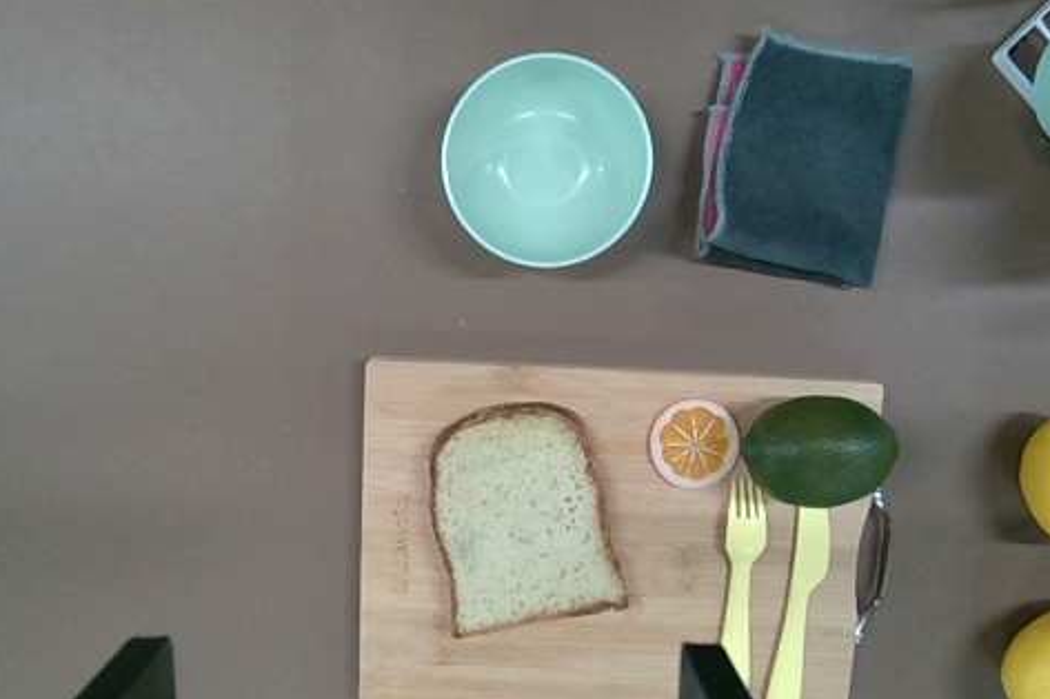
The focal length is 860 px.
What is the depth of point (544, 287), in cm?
54.9
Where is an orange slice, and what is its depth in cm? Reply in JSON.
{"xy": [695, 431], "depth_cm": 54.1}
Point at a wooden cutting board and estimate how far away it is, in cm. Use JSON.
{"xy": [607, 664], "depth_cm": 56.9}
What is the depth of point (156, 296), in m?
0.554
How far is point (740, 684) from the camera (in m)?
0.129
